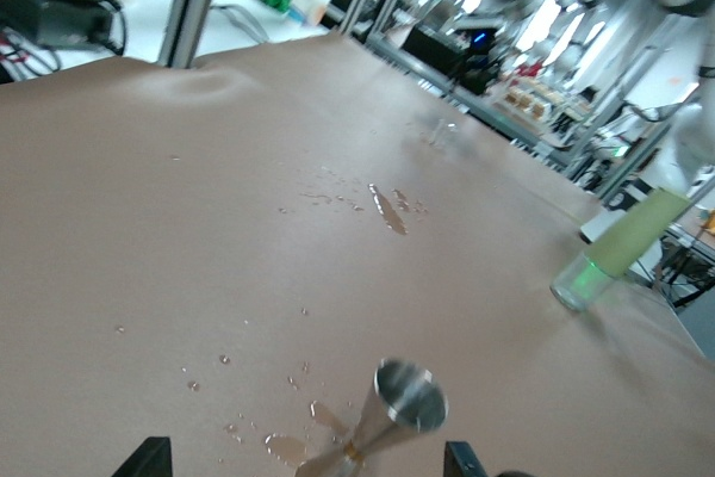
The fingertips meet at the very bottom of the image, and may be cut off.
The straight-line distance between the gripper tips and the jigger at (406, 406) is 0.112 meters.
